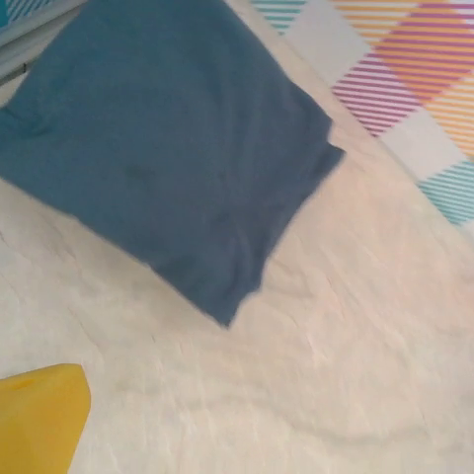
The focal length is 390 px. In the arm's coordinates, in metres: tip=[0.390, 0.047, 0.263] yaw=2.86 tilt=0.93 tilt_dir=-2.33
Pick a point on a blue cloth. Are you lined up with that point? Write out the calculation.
Blue cloth: pixel (156, 123)
Spot straight below the gripper: (111, 377)
Error right in the image ≈ -0.001 m
Error up in the image ≈ 0.184 m
Image right, in the arm's axes = (cos(yaw), sin(yaw)) = (cos(2.86), sin(2.86)) = (-0.961, 0.278)
Image up, in the arm's axes = (-sin(yaw), cos(yaw)) = (-0.278, -0.961)
Move = error right × image right + error up × image up = -0.001 × (-0.961, 0.278) + 0.184 × (-0.278, -0.961) = (-0.050, -0.177) m
Target = tip + move = (0.390, 0.047) + (-0.050, -0.177) = (0.340, -0.130) m
Distance to move = √((-0.050)² + (-0.177)²) = 0.184 m
Lined up (within 0.02 m)? 0.184 ≥ 0.02, so no
